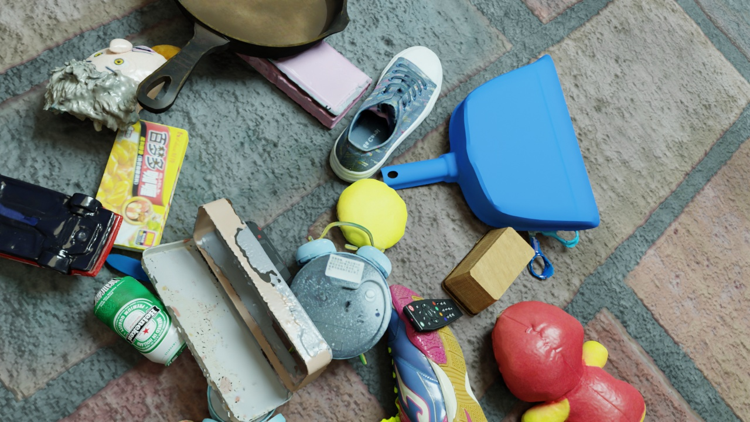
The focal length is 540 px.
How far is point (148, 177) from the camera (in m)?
0.61
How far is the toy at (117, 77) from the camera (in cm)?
61.8
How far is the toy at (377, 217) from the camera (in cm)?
67.7
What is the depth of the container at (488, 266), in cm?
68.7
